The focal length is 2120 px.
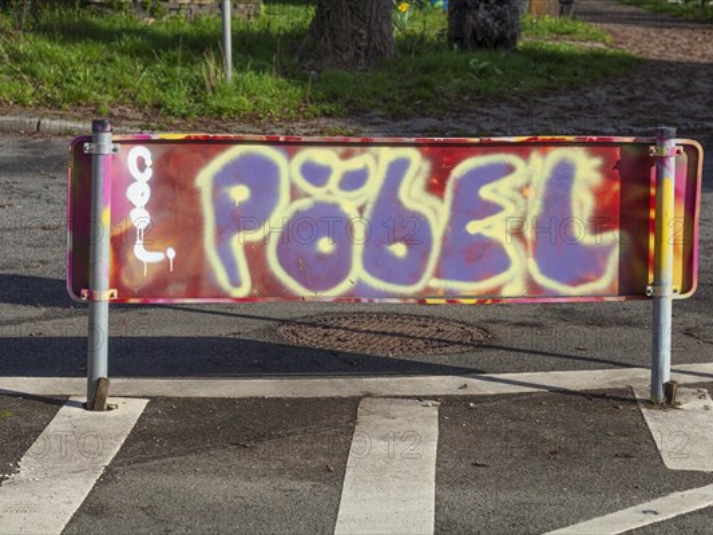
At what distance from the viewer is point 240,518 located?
7531 millimetres

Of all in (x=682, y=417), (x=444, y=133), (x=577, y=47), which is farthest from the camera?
(x=577, y=47)

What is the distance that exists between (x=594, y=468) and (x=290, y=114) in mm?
14298

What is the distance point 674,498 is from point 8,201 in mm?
9411

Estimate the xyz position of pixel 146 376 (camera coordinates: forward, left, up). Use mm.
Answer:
(10177, 1006, -522)

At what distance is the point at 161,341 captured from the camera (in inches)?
442

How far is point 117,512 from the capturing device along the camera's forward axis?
7.57 meters

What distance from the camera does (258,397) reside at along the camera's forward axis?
9.70 meters

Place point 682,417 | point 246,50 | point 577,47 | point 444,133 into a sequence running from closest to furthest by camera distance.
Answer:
1. point 682,417
2. point 444,133
3. point 246,50
4. point 577,47

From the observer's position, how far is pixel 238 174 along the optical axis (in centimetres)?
943

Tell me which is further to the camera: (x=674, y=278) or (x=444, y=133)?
(x=444, y=133)

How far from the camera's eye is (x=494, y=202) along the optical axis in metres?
9.57

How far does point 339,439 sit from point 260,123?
1324cm

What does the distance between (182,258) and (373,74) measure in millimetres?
15911

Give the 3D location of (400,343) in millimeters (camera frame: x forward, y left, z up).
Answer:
(11257, -234, -401)

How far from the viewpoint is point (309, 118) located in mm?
22390

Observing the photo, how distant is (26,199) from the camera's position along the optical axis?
16.6 meters

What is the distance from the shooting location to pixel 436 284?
9652 mm

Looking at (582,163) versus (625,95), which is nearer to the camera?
(582,163)

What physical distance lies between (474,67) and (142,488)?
1897 cm

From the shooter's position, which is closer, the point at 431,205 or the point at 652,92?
the point at 431,205

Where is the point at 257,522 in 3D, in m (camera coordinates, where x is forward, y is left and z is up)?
(7.48, 0.35, -0.90)

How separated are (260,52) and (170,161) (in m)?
16.6
